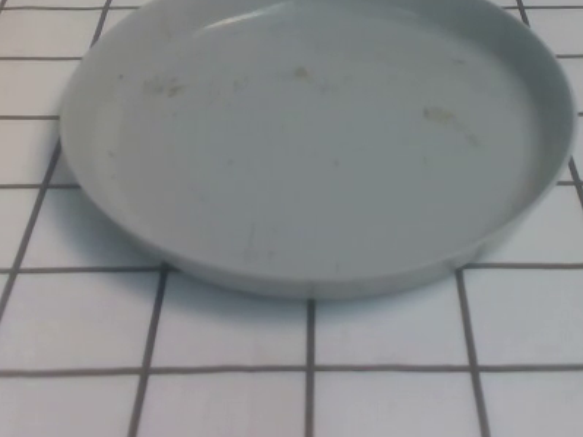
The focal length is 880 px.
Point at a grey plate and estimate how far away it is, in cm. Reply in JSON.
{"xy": [326, 132], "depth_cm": 35.2}
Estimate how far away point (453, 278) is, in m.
0.299
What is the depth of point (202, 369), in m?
0.271
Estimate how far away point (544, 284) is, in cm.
29.8
